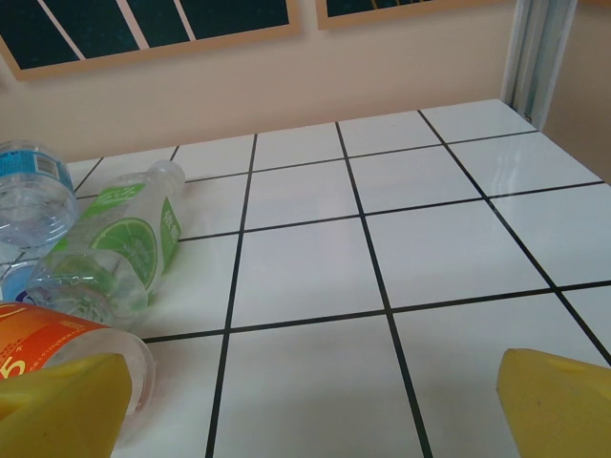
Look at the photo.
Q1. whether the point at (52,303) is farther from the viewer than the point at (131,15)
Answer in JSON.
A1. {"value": false}

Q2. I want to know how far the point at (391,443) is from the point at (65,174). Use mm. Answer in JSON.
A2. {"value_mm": 345}

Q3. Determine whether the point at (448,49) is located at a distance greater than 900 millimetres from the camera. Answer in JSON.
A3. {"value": false}

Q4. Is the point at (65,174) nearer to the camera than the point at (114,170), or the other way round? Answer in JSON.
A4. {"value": "point at (65,174)"}

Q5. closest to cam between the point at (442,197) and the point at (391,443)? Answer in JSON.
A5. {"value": "point at (391,443)"}

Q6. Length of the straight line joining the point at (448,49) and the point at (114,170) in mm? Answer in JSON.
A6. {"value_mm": 415}

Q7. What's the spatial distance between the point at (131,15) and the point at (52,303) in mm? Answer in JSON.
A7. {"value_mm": 330}

